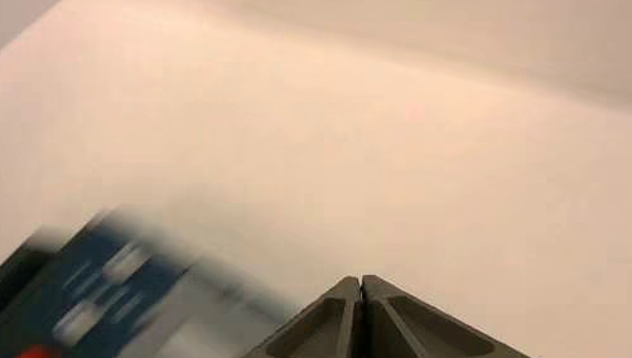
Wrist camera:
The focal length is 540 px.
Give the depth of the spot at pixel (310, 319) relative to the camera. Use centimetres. 10.7 centimetres
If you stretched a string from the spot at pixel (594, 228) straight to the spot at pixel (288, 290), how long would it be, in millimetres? 284 millimetres
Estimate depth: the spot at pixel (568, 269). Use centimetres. 45.7 centimetres
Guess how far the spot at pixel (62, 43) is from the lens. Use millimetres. 779 millimetres
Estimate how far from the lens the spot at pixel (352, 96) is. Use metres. 0.629 metres
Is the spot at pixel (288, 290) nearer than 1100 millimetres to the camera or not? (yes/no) yes
